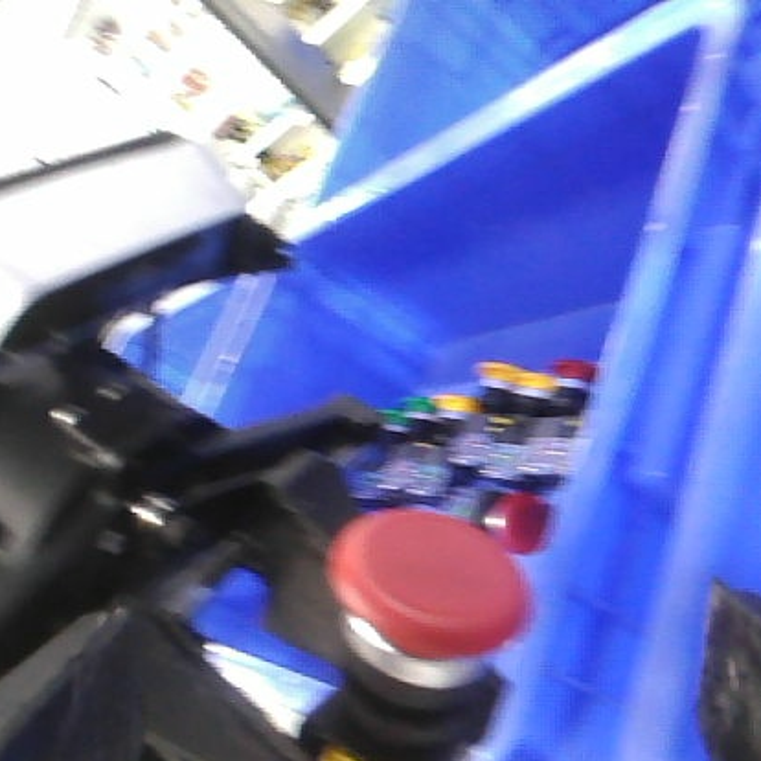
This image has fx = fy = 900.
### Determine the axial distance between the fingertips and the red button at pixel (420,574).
4.2 cm

